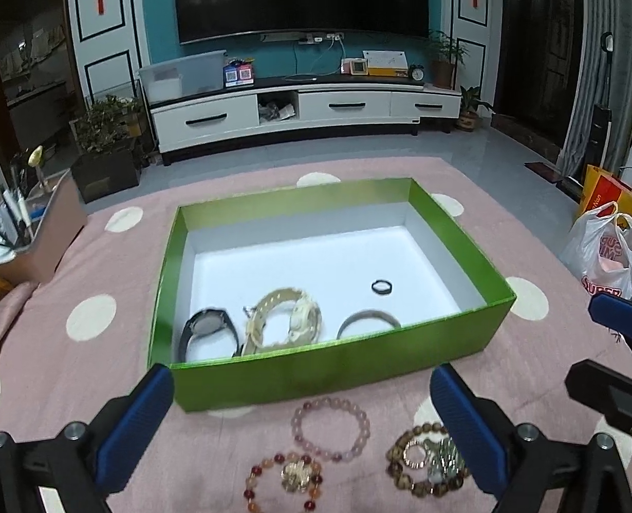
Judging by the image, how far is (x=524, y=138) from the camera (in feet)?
6.987

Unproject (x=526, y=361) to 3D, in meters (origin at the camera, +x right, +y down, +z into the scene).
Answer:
(0.209, 0.099, 0.248)

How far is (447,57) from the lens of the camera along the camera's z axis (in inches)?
74.74

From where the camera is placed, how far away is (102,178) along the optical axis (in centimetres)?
142.0

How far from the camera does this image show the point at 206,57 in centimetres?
138.5

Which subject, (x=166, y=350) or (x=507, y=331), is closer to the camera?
(x=166, y=350)

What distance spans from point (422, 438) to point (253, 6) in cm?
212.1

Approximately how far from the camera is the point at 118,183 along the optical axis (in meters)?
1.481

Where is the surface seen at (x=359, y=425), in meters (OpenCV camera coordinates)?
(0.034, 0.128, 0.213)

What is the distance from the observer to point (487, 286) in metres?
0.249

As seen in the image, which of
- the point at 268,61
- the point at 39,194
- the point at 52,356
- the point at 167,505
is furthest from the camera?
the point at 268,61

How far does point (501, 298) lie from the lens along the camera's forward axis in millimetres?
232

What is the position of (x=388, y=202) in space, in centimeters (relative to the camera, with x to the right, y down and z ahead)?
(8.9, -6.8, 38.0)

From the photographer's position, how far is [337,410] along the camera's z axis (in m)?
0.226

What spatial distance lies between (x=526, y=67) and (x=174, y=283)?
3.287m

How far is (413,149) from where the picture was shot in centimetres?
184.4

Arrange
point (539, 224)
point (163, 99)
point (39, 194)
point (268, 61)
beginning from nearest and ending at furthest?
point (39, 194), point (539, 224), point (163, 99), point (268, 61)

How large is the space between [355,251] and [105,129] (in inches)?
73.14

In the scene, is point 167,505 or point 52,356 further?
point 52,356

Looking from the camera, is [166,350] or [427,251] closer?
[166,350]

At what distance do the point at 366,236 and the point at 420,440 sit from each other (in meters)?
0.252

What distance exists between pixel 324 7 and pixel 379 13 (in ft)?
1.260

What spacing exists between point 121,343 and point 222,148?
1.734m
